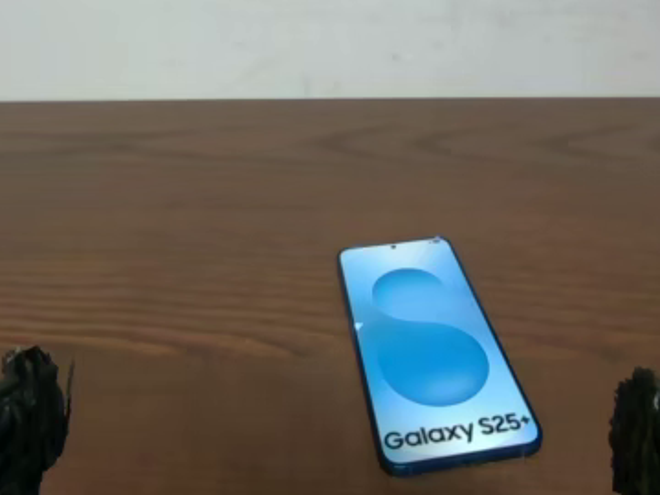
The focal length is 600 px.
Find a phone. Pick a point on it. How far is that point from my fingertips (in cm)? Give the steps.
Where the fingertips would meet: at (332, 407), depth ≈ 9.5 cm
Phone: at (453, 418), depth ≈ 27.5 cm
Ahead = object depth − fingertip depth = 27.5 − 9.5 = 18.0 cm
Right of the fingertips ≈ 5.4 cm
Down from the fingertips ≈ 6.9 cm
Total distance = √(ahead² + right² + down²) = √(18.0² + 5.4² + 6.9²) = 20.0 cm
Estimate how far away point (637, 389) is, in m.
0.093
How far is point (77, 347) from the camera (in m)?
0.332
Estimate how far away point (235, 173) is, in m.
0.492
